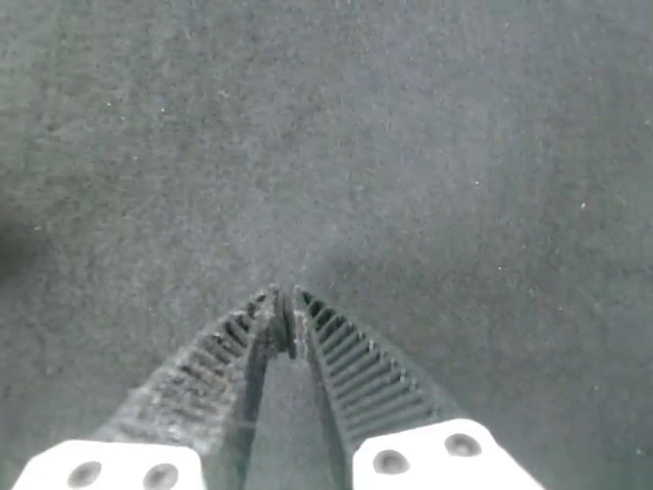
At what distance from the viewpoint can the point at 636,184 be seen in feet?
0.510

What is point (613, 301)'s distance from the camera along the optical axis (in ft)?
0.497

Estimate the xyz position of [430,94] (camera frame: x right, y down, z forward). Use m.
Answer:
(0.037, -0.049, 0.156)

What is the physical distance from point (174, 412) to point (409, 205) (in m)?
0.098

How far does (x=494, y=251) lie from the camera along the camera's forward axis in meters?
0.152

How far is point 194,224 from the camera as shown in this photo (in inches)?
5.86

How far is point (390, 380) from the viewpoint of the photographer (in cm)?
9.3

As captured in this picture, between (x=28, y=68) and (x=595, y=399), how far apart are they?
0.698ft

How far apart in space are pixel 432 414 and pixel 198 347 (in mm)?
50

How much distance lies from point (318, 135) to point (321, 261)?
42 millimetres

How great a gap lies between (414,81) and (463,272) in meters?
0.066

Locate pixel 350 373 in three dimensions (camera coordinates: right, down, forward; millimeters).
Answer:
(6, 28, 96)

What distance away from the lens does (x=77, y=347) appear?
0.473 feet

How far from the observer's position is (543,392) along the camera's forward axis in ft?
0.485

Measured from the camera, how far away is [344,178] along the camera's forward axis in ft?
0.499

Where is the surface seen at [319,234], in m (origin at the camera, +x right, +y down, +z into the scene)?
(0.000, -0.002, 0.150)

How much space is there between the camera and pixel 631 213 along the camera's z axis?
15.5cm

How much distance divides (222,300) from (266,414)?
0.038 m
